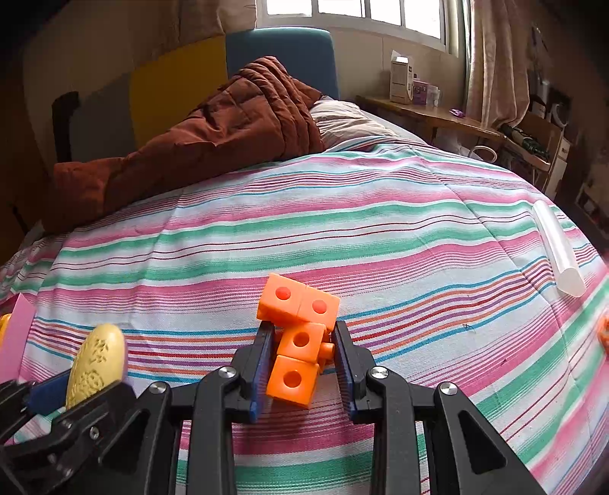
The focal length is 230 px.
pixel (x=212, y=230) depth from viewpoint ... 195 mm
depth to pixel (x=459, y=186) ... 243 mm
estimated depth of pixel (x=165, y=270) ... 165 mm
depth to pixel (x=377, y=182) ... 236 mm
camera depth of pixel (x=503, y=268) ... 148 mm
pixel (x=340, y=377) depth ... 88 mm
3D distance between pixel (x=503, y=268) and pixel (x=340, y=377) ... 176 mm
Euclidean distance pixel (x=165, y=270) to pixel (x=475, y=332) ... 228 mm
